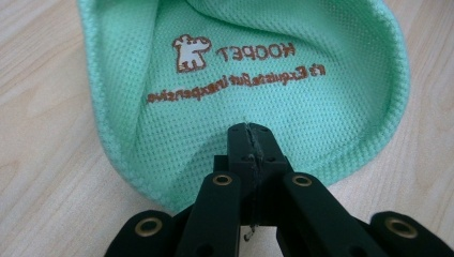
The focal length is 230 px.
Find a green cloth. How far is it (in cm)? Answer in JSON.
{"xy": [203, 65], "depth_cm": 12.1}
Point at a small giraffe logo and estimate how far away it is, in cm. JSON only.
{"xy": [191, 46], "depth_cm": 12.4}
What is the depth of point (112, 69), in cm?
9.1
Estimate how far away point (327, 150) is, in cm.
11.7
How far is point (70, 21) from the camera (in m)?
0.13
